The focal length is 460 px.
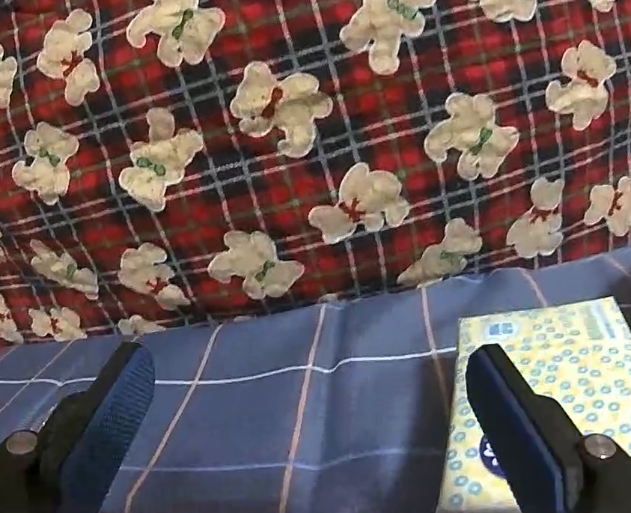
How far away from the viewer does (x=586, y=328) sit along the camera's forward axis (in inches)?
7.63

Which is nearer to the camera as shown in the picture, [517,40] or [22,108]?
[517,40]

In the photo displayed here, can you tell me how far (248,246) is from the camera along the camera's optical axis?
371 millimetres

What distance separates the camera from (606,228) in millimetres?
371

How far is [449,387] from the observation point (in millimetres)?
262

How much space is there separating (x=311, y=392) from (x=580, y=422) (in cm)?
17.9

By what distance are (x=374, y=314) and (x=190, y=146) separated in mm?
195

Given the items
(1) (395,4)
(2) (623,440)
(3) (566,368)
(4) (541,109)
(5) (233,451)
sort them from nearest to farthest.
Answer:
(2) (623,440), (3) (566,368), (5) (233,451), (1) (395,4), (4) (541,109)

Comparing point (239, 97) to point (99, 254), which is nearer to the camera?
point (239, 97)

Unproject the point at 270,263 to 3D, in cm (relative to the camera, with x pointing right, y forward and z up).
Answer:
(-3.7, 37.8, -0.6)

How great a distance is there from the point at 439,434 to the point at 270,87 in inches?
9.99

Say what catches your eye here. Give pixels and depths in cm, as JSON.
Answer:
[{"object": "tissue pack", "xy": [602, 387], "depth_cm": 15.5}]

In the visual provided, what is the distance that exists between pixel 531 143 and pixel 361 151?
0.141m

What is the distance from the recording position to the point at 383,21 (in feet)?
0.960

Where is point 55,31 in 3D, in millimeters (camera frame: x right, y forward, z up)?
(-212, 297, 179)

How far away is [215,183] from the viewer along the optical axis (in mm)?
346

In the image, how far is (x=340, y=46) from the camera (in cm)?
30.1

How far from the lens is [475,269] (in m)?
0.387
